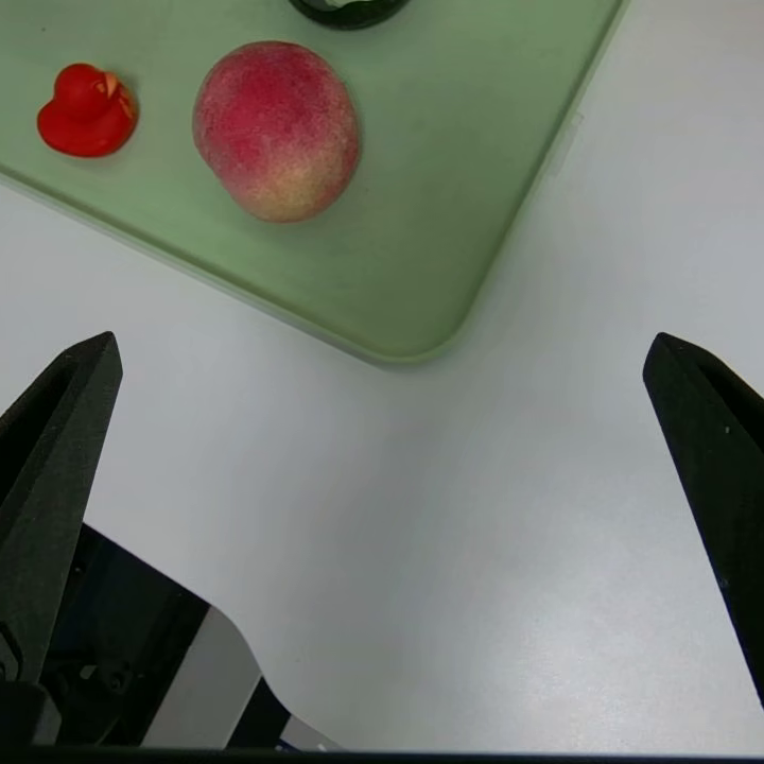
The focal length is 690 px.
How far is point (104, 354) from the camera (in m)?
0.11
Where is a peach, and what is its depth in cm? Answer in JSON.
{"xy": [275, 118], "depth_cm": 27.4}
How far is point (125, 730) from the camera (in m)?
0.47
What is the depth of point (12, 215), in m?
0.39
